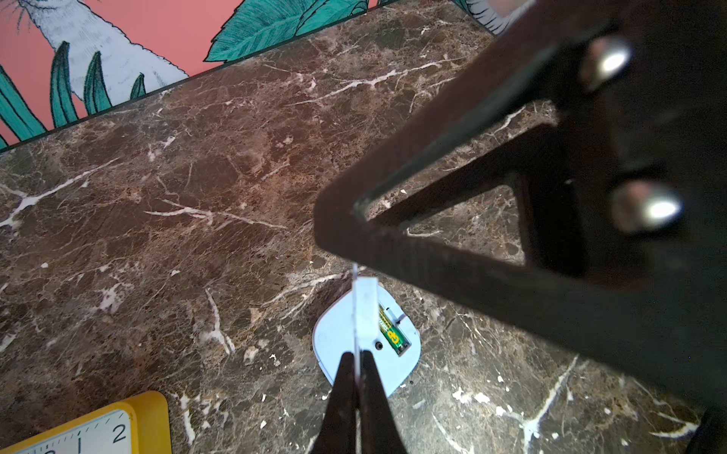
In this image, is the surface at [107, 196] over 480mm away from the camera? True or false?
False
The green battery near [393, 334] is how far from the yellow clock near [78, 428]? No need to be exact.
272mm
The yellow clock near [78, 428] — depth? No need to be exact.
208mm
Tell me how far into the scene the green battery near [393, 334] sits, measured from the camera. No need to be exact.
250mm
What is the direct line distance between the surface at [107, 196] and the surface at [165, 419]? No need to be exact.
258mm
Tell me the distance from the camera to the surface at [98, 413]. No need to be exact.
209mm
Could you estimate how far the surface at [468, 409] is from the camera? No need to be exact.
263mm
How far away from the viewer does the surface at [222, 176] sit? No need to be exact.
342mm
